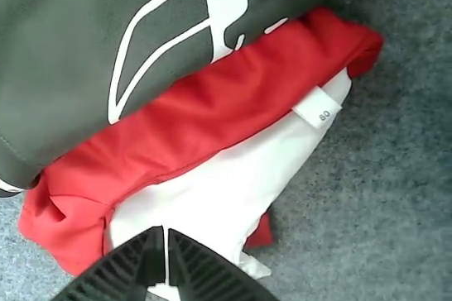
Give your best guess for how wide the little white tag seen at <318, 108> is. Give it in centimetres. Digits only.
1.5

please estimate depth for the little white tag seen at <318, 108>
Give it in centimetres. Digits only.
16.7

